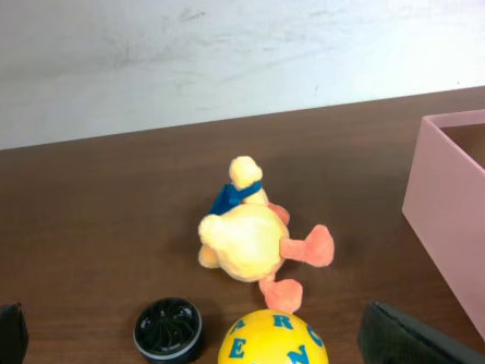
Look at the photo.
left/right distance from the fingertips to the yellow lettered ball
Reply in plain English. For the yellow lettered ball: 4.6 cm right.
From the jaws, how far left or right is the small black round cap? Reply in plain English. 1.9 cm left.
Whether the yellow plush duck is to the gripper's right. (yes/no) yes
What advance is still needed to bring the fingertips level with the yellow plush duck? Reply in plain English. That'd be 16.8 cm.
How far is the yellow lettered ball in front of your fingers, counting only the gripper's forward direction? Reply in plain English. I'd say 7.4 cm.
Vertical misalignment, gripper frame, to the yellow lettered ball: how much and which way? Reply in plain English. 10.1 cm down.
